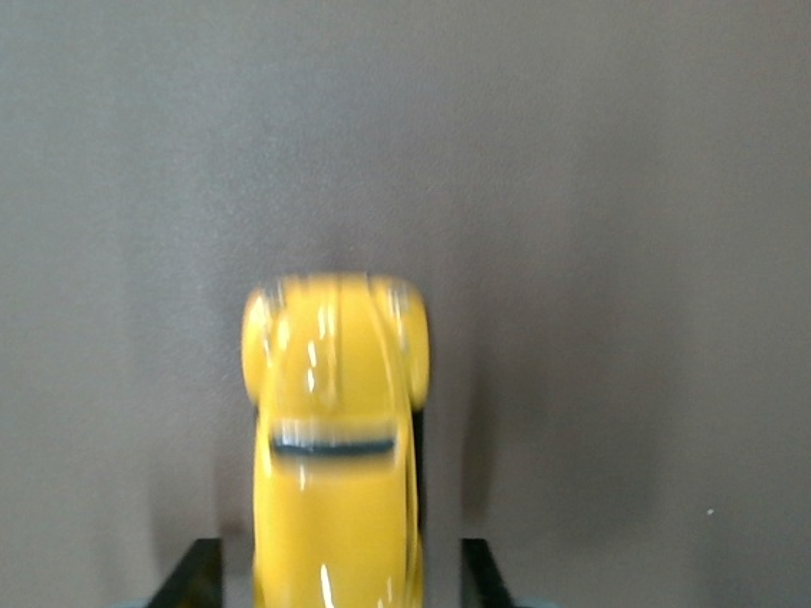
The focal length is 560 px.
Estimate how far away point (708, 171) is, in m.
0.149
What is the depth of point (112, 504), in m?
0.155
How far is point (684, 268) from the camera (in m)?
0.152
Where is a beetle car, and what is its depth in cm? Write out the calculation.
Location: (334, 344)
Edge pixels: (254, 473), (416, 473)
Size in the image = 416 - 254 = 162 px
Actual size ≈ 3.5 cm
Depth = focal length · actual size / size in the image = 560 · 3.5 / 162 = 12.1 cm
